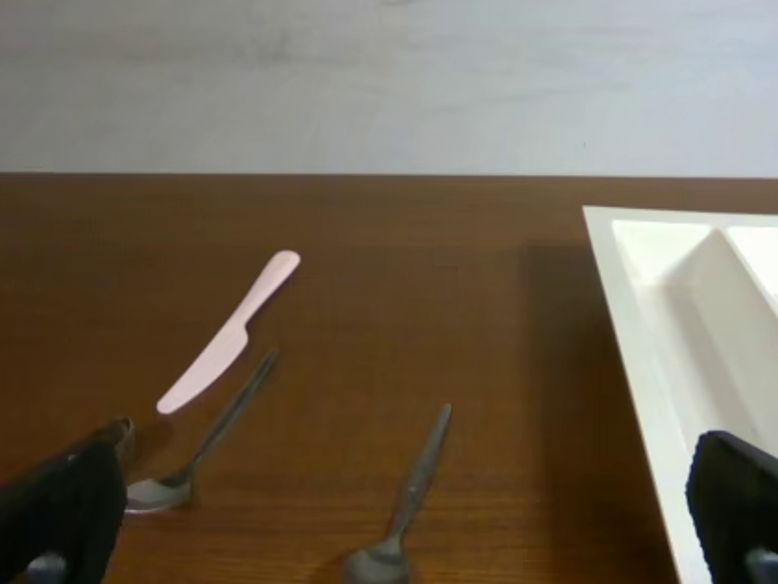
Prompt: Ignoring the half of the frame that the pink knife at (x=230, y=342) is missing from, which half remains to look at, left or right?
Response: Left.

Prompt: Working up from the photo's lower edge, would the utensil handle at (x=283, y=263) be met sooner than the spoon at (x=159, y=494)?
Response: No.

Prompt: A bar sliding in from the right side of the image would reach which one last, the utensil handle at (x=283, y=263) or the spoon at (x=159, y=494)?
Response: The spoon.

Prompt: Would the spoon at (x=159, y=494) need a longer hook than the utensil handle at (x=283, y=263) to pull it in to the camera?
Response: No.

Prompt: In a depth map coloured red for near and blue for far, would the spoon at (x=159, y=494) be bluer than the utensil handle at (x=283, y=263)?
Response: No.

